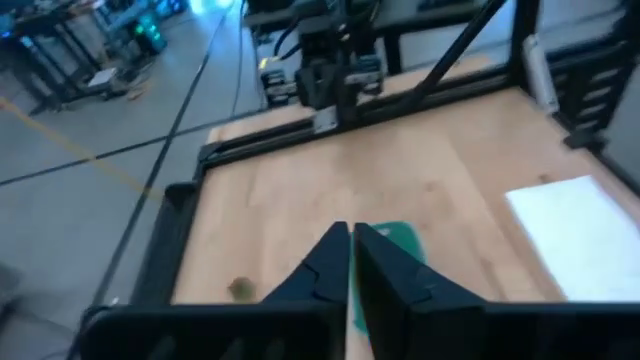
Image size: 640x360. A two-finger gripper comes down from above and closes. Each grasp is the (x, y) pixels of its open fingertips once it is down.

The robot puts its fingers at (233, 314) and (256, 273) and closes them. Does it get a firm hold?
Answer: Yes

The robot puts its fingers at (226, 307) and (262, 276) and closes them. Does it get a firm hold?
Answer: Yes

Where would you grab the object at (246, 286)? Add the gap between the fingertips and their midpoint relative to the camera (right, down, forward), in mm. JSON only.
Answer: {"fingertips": [[244, 275], [244, 311]], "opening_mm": 62, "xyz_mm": [-121, 169, 500]}

